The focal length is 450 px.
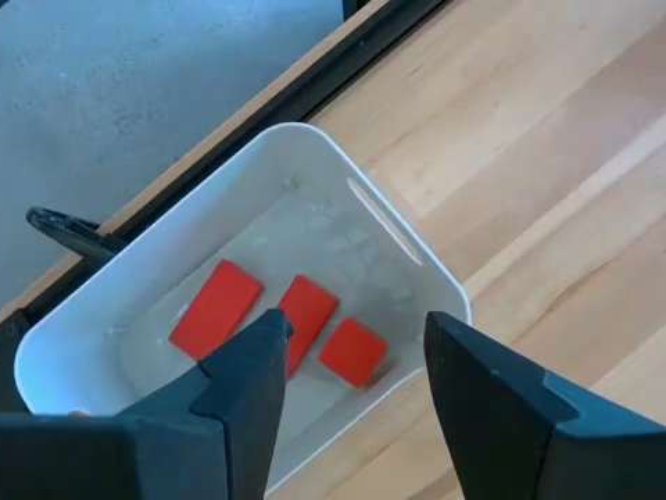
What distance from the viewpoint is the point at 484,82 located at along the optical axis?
29.8 centimetres

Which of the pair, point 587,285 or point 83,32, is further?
point 83,32

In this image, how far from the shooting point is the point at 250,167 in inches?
9.07

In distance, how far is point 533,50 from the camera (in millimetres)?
299

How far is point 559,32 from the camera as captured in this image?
0.300 m

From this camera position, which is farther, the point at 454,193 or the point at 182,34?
the point at 182,34

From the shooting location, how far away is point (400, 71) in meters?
0.302

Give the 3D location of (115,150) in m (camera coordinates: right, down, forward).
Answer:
(-0.558, -0.254, 1.130)

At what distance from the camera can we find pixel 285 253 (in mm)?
286

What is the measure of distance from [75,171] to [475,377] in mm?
1277

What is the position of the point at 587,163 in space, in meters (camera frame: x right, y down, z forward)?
(0.160, -0.054, 0.288)

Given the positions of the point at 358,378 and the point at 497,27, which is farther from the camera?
the point at 497,27

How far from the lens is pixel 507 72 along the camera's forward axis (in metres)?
0.298

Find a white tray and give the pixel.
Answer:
[415, 271]

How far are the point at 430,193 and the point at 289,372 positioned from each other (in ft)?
0.468

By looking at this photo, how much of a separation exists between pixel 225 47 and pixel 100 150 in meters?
0.417

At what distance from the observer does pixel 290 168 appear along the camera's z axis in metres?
0.261

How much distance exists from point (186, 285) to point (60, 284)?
83mm
